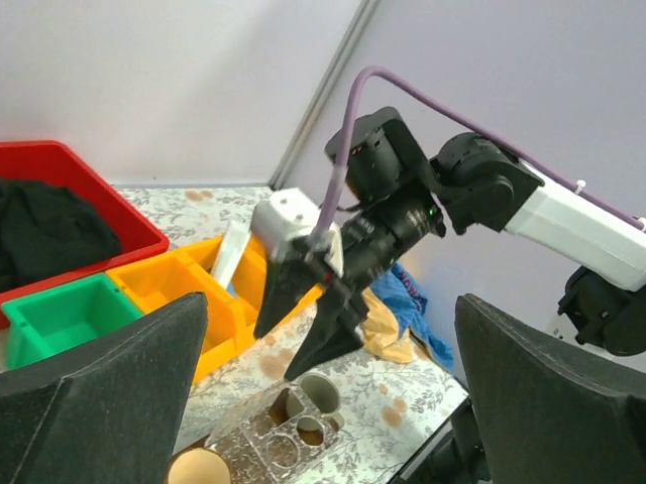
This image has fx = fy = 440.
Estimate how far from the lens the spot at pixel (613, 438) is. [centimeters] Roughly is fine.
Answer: The depth is 6 centimeters.
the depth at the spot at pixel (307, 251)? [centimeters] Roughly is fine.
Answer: Around 31 centimeters.
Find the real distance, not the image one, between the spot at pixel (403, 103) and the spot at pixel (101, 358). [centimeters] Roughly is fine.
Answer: It comes to 98 centimeters.
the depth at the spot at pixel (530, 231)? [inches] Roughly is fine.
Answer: 15 inches or so.
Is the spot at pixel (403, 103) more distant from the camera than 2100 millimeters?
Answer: No.
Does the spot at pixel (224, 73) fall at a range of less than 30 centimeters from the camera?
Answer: No.
